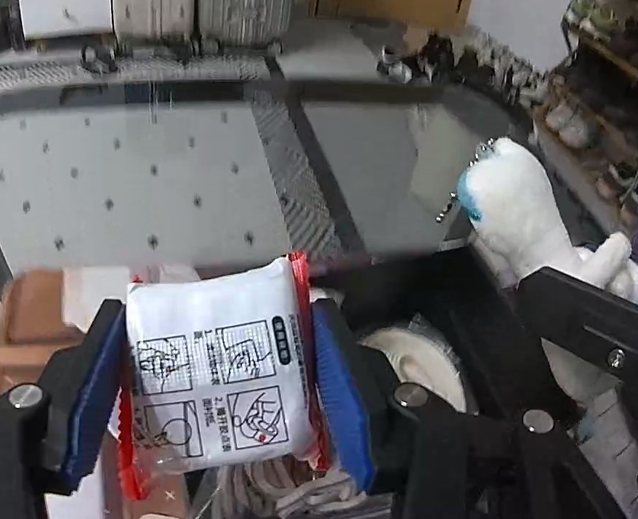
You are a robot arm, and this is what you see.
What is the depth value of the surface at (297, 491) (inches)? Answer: 5.1 inches
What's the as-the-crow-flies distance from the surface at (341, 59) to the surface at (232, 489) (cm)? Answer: 171.8 centimetres
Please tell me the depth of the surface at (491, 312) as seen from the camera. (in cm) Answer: 23.0 centimetres
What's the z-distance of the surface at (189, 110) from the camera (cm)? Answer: 44.5 centimetres
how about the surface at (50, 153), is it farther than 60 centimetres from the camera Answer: no
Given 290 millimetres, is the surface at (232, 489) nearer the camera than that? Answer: yes
